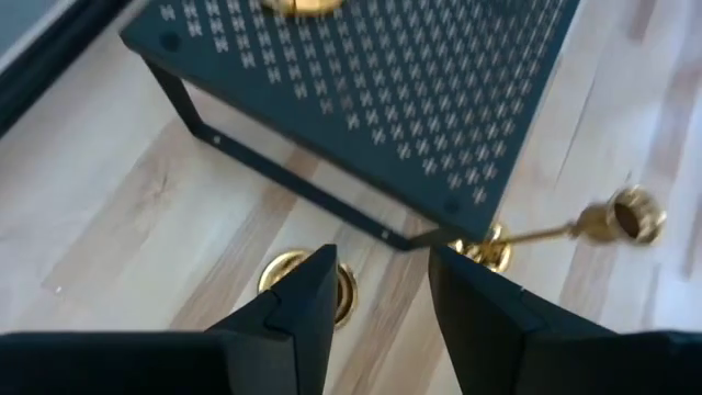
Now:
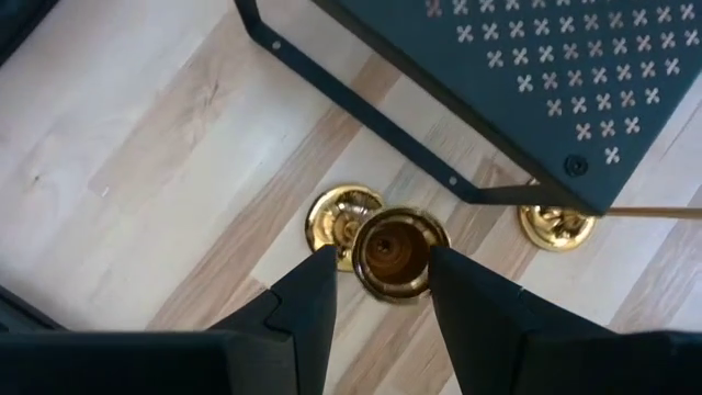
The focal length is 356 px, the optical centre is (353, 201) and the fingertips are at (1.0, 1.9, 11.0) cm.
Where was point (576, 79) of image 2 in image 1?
[441, 145]
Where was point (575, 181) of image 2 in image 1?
[455, 218]
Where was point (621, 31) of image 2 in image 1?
[466, 108]
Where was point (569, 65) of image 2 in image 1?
[434, 135]
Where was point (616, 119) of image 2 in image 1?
[477, 169]
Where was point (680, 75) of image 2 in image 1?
[514, 133]
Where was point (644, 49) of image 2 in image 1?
[485, 119]
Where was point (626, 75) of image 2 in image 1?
[477, 137]
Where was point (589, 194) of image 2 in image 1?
[467, 226]
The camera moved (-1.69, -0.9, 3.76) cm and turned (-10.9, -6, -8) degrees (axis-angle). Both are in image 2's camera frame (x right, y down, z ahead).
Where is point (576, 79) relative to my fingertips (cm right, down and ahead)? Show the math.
In image 1: (441, 145)
Lens distortion: small
With the camera's turn undone = (441, 145) rotated by (10.9, 6, 8) degrees = (500, 86)
Disparity in x = 500 − 576 = -76 px
Pixels from centre = 500 − 353 = 147 px
Depth = (focal length × move right − pixels from centre × move ahead) / disparity = (356 × (-1.69) − 147 × 3.76) / (-76) = (-601.64 − 552.72) / (-76) = -1154.36 / (-76) = 15.2 cm
Right of the camera = (x − centre x) × depth / focal length = (576 − 353) × 15.2 / 356 = 9.5 cm
Down from the camera = (y − centre y) × depth / focal length = (79 − 201) × 15.2 / 356 = -5.2 cm
From the fingertips = (right, down, depth) − fingertips = (9.5, -5.2, 15.2) − (1.0, 1.9, 11.0) = (8.5, -7.1, 4.2) cm
If I closed now, would that point be between the fingertips? no
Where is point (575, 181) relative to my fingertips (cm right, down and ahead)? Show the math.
In image 1: (455, 218)
Lens distortion: small
With the camera's turn undone = (455, 218) rotated by (10.9, 6, 8) degrees = (499, 167)
Disparity in x = 499 − 575 = -76 px
Pixels from centre = 499 − 353 = 146 px
Depth = (focal length × move right − pixels from centre × move ahead) / disparity = (356 × (-1.69) − 146 × 3.76) / (-76) = (-601.64 − 548.96) / (-76) = -1150.6 / (-76) = 15.1 cm
Right of the camera = (x − centre x) × depth / focal length = (575 − 353) × 15.1 / 356 = 9.4 cm
Down from the camera = (y − centre y) × depth / focal length = (181 − 201) × 15.1 / 356 = -0.8 cm
From the fingertips = (right, down, depth) − fingertips = (9.4, -0.8, 15.1) − (1.0, 1.9, 11.0) = (8.4, -2.7, 4.1) cm
If I closed now, would that point be between the fingertips? no
